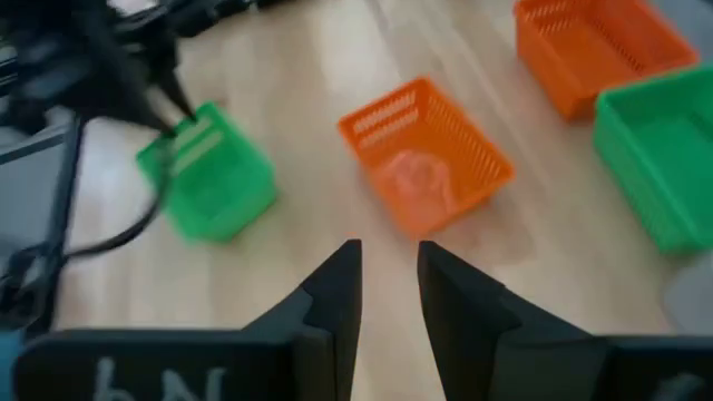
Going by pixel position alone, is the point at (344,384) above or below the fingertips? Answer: Below.
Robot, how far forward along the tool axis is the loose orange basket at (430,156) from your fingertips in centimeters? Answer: ~30.1 centimetres.
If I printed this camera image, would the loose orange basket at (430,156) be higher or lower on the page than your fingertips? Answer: Higher.
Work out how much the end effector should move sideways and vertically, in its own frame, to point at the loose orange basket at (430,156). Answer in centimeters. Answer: Right: 7.2 centimetres, down: 4.0 centimetres.
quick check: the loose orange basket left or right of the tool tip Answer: Right.
